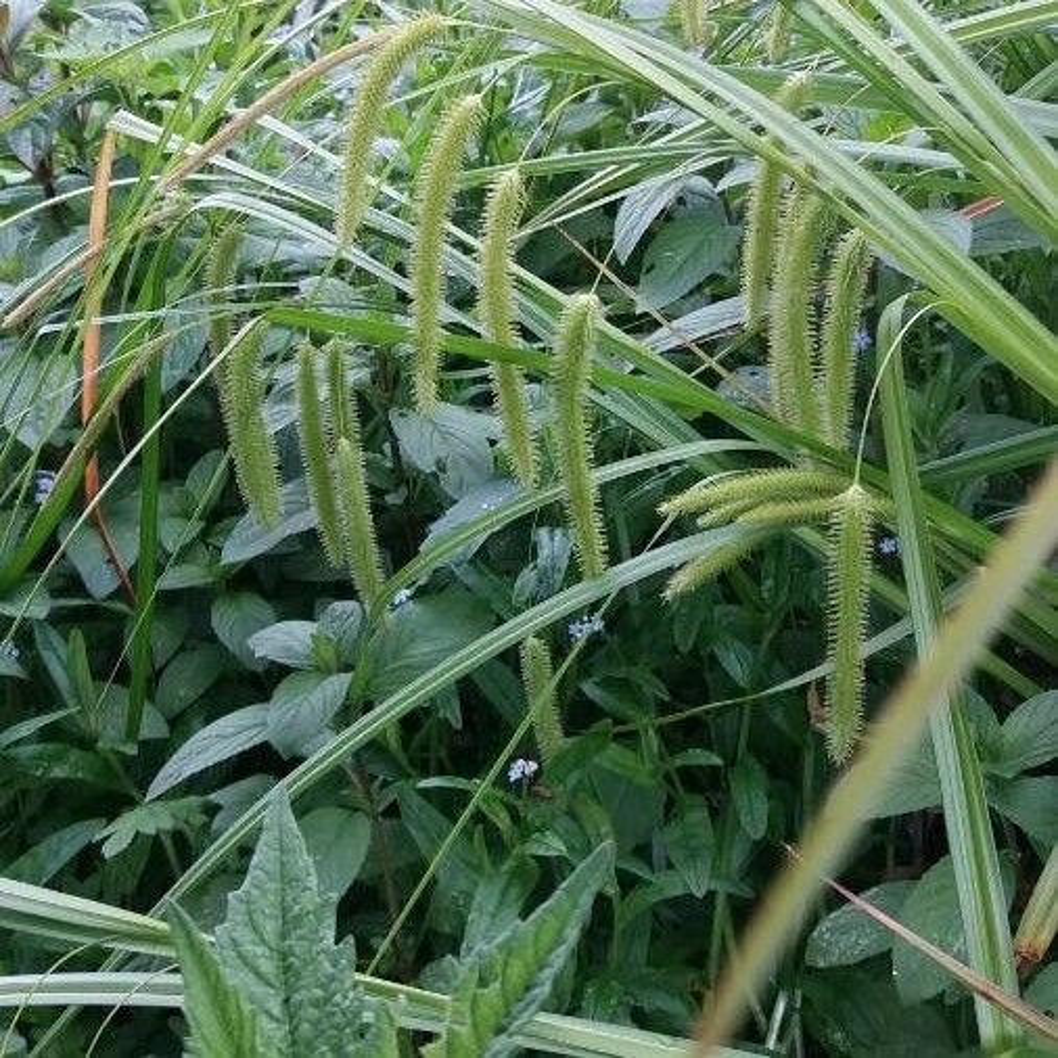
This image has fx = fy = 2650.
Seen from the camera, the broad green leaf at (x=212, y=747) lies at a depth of 64.0 cm.
